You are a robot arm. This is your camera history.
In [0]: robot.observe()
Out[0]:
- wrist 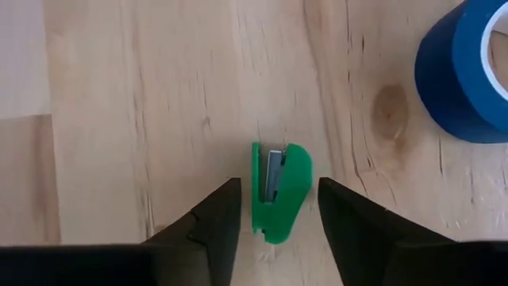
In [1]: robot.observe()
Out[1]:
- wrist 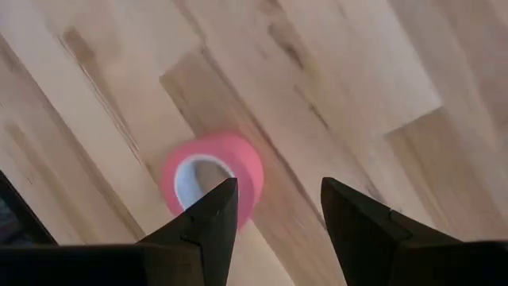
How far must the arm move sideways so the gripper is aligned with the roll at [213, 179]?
left: 1.6 inches
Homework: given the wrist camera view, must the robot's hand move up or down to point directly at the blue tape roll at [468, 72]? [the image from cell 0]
up
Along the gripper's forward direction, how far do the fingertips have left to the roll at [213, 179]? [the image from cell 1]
2.3 inches
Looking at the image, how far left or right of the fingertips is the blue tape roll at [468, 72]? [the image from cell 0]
right: 2.5 inches
